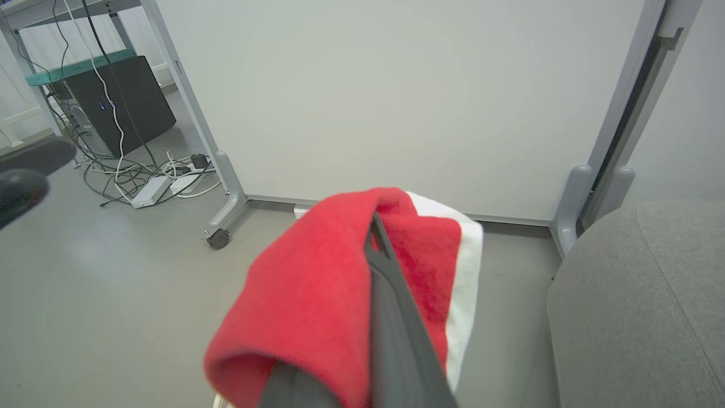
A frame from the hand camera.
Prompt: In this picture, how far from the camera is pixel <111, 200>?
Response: 1.186 meters

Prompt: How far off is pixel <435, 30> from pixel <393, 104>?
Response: 0.162 meters

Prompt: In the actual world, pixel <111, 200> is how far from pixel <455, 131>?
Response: 1.441 meters

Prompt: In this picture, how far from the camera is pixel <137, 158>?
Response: 1.527 meters

